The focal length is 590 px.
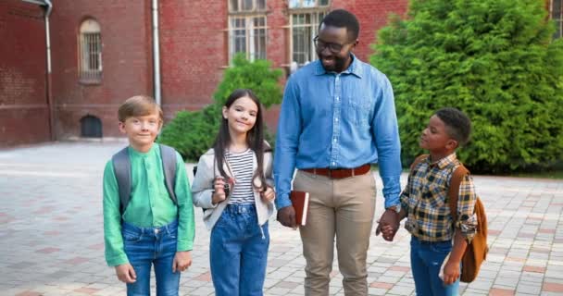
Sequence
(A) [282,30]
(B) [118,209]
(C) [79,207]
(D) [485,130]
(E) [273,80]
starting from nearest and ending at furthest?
(B) [118,209]
(C) [79,207]
(D) [485,130]
(E) [273,80]
(A) [282,30]

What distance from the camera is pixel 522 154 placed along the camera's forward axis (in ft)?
36.0

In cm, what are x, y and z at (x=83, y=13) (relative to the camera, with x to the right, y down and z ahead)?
(-632, -431, 1897)

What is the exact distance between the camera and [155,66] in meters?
18.3

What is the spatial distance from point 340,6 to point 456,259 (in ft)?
45.8

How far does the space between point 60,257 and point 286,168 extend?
335 cm

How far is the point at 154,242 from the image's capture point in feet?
10.1

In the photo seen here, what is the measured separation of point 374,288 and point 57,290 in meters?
2.47

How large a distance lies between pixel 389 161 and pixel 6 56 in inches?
662

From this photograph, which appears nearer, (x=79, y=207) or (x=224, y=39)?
(x=79, y=207)

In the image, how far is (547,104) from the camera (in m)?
10.9

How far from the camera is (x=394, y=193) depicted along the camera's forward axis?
324 cm

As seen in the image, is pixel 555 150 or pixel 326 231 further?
pixel 555 150

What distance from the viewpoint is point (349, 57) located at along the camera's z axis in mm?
3230

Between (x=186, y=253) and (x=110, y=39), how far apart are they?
16.7 meters

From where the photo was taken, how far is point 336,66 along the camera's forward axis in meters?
3.19

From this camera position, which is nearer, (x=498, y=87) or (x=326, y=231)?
(x=326, y=231)

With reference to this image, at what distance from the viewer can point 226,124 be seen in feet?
11.1

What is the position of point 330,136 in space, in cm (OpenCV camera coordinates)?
(26, -6, 322)

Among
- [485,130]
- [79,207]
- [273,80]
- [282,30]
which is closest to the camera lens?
[79,207]

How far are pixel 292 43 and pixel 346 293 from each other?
14.2m

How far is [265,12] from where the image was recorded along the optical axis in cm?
1722

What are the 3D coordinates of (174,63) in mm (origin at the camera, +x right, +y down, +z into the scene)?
(-3288, -2605, 18250)
